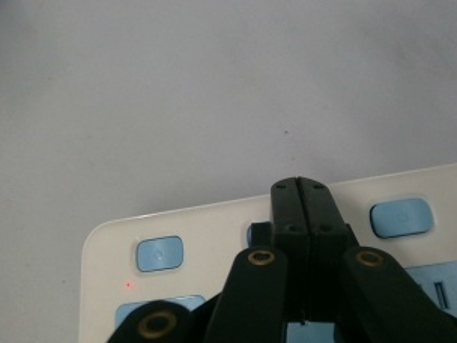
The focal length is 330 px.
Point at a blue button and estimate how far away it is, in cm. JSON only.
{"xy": [402, 217], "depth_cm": 10.5}
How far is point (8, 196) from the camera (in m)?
0.173
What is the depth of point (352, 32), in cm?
16.0
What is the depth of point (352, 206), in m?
0.109
